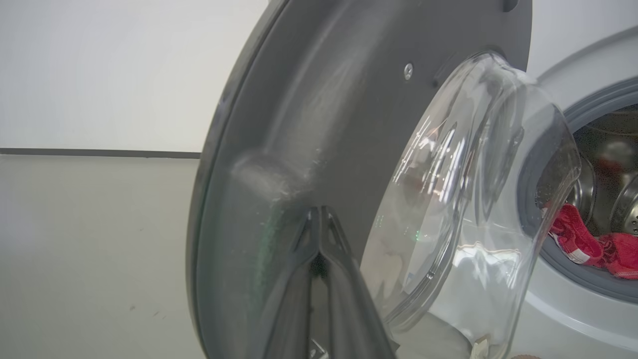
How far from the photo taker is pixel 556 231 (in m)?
0.449

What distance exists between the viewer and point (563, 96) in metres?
0.346

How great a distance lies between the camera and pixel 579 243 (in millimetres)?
419

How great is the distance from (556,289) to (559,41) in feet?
1.363

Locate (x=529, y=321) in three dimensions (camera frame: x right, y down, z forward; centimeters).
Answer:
(40.2, 28.0, 44.4)

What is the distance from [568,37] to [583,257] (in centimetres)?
36.0

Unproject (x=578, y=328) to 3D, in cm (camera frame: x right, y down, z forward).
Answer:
(45.2, 26.8, 39.1)

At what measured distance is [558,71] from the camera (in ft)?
1.116

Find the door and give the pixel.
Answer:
(299, 99)

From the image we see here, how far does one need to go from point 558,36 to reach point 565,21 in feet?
0.062

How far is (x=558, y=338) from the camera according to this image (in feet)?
1.358

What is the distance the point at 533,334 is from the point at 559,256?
0.174 m

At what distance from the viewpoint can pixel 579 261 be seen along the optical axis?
1.311 feet

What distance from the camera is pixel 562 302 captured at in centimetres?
41.1

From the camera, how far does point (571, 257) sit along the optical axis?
40.6 cm
